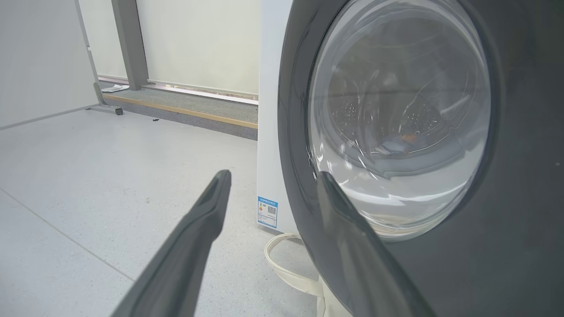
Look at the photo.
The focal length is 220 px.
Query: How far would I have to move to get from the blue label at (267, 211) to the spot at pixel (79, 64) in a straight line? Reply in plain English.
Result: Roughly 1.96 m in a straight line.
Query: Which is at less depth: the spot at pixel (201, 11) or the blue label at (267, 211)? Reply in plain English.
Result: The blue label at (267, 211), by the look of it.
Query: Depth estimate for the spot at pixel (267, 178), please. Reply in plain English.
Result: The depth is 0.65 m.
